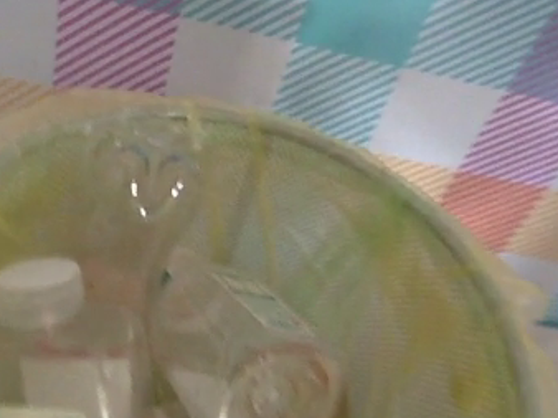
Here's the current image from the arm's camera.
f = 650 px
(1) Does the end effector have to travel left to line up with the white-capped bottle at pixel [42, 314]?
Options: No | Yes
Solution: Yes
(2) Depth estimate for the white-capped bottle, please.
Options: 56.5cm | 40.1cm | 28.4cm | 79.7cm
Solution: 28.4cm
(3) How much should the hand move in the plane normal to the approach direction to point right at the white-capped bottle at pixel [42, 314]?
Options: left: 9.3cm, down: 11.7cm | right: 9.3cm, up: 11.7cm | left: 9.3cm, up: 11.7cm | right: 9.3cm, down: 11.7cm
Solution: left: 9.3cm, down: 11.7cm
